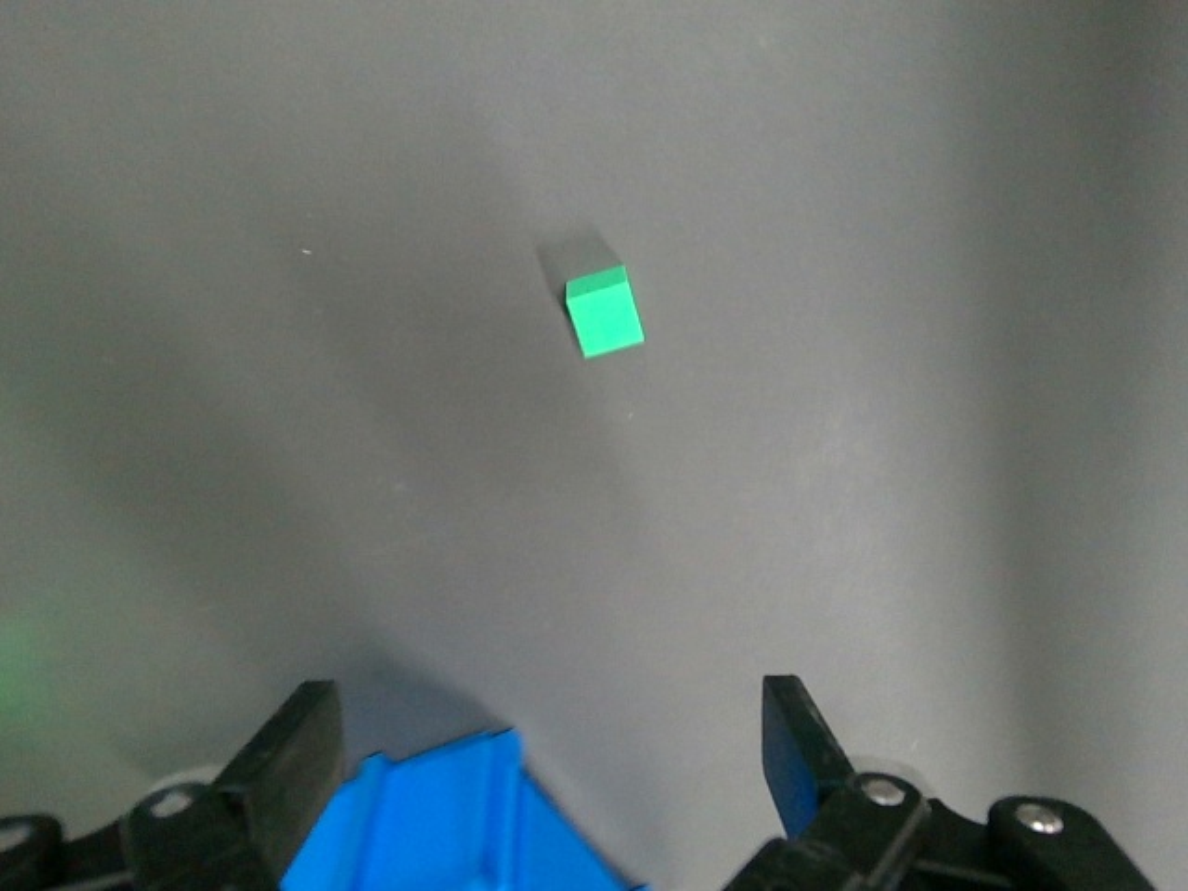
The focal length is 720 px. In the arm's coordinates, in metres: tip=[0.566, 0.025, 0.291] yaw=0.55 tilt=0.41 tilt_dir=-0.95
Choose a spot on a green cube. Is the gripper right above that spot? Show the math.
Green cube: pixel (604, 312)
Spot straight below the gripper: (562, 318)
Offset right in the picture ≈ 0.023 m
Offset up in the picture ≈ 0.013 m
Picture right, in the arm's axes = (cos(yaw), sin(yaw)) = (cos(0.55), sin(0.55)) = (0.853, 0.523)
Picture up, in the arm's axes = (-sin(yaw), cos(yaw)) = (-0.523, 0.853)
Move = offset right × picture right + offset up × picture up = 0.023 × (0.853, 0.523) + 0.013 × (-0.523, 0.853) = (0.013, 0.023) m
Goal = tip + move = (0.566, 0.025) + (0.013, 0.023) = (0.579, 0.048) m
Distance to move = √(0.013² + 0.023²) = 0.026 m
Lined up (within 0.02 m)? 0.026 ≥ 0.02, so no
